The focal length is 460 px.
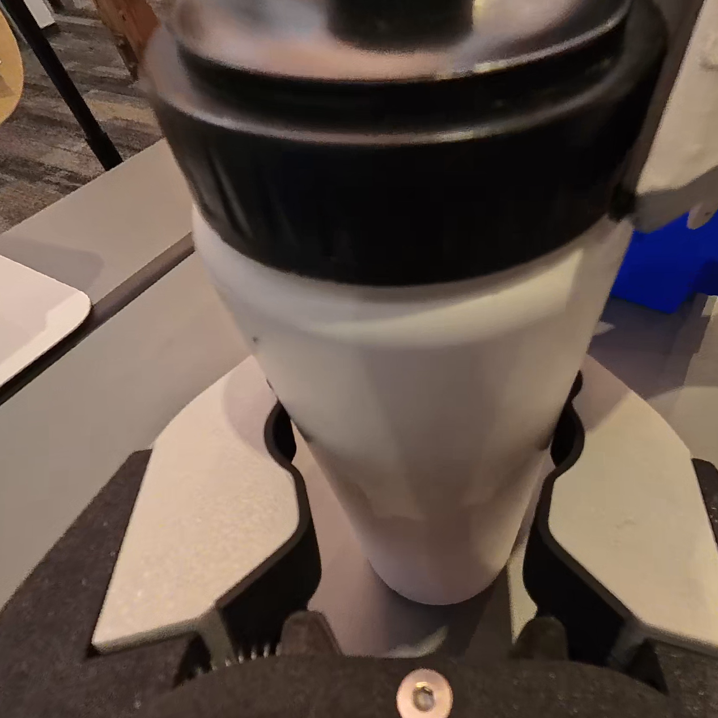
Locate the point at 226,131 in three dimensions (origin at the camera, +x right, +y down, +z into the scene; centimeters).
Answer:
(-1.2, -2.1, 4.7)

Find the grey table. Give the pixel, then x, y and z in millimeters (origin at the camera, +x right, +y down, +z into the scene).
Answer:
(33, 482), at (-174, 69, 279)

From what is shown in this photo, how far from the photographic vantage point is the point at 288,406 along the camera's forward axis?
0.092m

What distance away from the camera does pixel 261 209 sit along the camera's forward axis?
0.052 m

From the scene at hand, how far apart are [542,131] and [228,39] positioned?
0.033m

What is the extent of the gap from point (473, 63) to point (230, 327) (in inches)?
12.09

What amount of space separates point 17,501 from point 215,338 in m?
0.135

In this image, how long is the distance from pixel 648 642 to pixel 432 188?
0.062 m

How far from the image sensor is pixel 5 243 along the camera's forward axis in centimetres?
44.5

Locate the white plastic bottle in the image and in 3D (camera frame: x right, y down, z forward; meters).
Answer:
[416, 399], at (0.009, 0.006, 0.067)

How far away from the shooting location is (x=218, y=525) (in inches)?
3.00

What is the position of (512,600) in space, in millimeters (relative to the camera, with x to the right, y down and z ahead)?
(69, 108, 189)

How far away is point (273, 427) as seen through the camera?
0.098 metres

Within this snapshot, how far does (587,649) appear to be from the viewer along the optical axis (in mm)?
63

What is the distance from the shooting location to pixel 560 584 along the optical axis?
0.212 feet

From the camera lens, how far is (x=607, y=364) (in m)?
0.257
